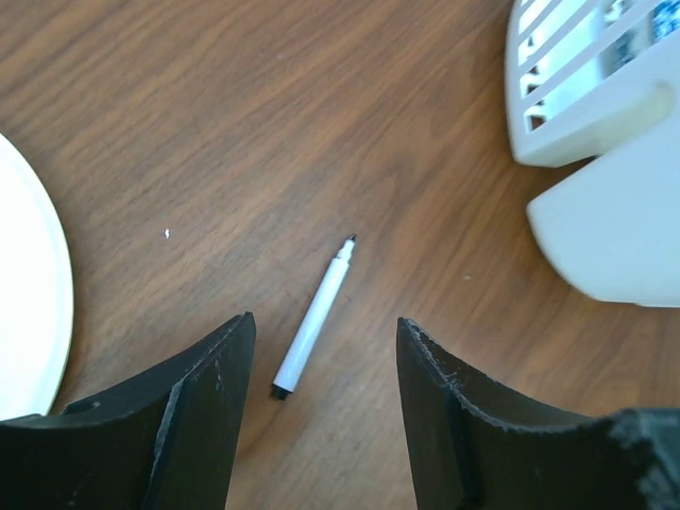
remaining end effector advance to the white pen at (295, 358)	11 mm
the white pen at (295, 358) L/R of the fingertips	Left
